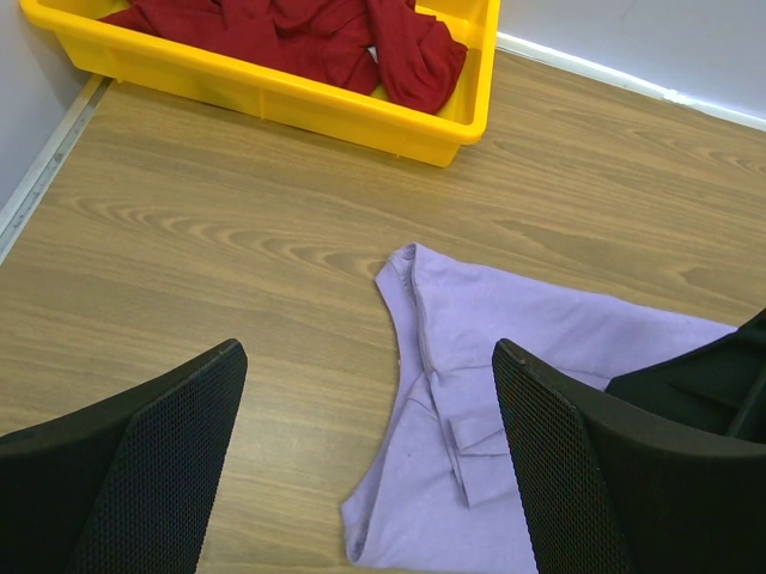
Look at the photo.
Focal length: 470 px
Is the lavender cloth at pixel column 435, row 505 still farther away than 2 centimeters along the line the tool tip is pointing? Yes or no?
no
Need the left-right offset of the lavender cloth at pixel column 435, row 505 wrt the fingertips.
3.9 centimeters right
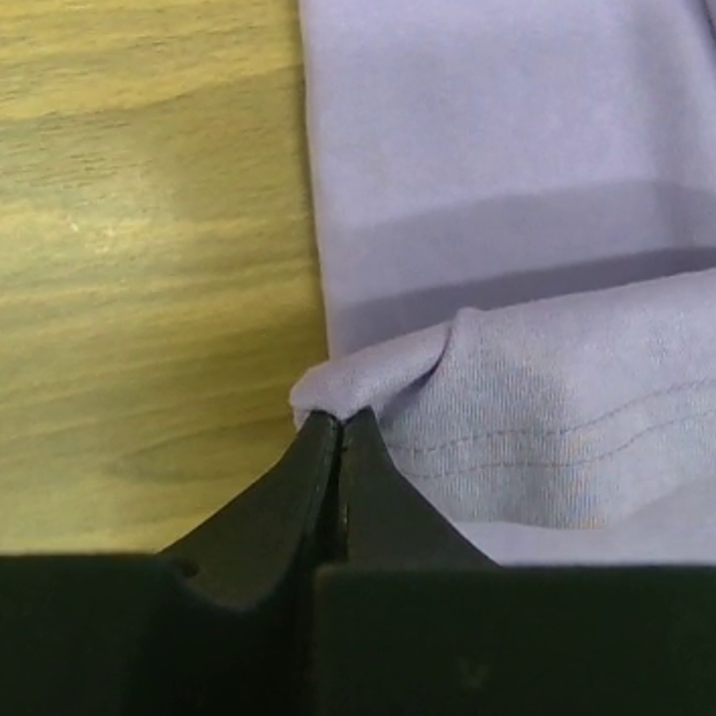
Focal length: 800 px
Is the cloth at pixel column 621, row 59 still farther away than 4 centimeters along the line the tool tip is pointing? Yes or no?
yes
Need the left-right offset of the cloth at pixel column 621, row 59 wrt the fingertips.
6.1 centimeters right
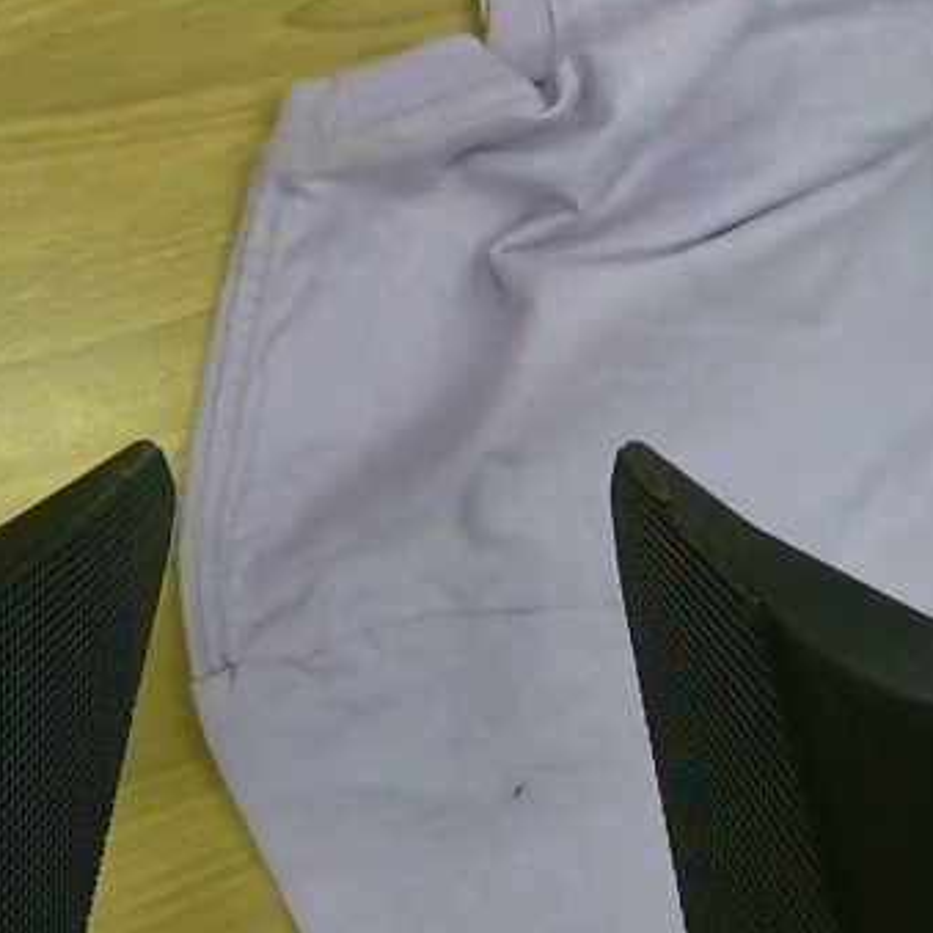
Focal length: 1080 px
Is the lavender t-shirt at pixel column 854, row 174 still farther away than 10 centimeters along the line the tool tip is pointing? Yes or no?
yes
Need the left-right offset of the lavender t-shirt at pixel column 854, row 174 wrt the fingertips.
13.1 centimeters right
